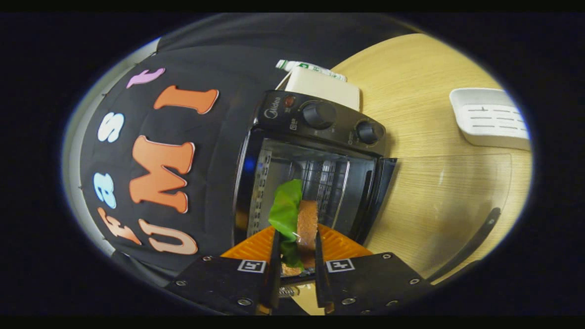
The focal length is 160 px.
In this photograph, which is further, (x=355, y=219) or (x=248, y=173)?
(x=355, y=219)

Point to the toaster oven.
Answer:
(312, 169)

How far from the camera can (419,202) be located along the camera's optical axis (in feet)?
0.469

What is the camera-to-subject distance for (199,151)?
0.599 metres

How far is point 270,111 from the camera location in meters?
0.160

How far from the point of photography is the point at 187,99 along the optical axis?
54.6 cm

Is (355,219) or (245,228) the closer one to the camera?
(245,228)

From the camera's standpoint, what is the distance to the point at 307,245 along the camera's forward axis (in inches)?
4.13

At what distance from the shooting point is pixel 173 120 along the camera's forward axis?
0.540 m

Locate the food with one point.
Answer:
[297,218]

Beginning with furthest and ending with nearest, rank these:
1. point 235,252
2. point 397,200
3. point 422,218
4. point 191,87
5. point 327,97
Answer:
1. point 191,87
2. point 327,97
3. point 397,200
4. point 422,218
5. point 235,252

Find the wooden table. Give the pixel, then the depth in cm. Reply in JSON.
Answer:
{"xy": [411, 75], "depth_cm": 15.3}

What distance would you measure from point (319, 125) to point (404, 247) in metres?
0.204

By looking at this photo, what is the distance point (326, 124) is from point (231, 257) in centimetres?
16.4

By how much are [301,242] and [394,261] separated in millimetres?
69

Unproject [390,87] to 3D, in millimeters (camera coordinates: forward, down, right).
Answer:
(198, -146, 158)

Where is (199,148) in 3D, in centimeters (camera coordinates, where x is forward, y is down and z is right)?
(59.7, -7.9, -39.1)

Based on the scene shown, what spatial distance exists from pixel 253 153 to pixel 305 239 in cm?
10.2

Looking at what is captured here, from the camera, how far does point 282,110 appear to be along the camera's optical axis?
0.163 metres

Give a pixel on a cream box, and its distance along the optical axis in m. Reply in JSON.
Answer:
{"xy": [325, 87], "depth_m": 0.257}

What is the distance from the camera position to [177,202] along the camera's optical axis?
583mm
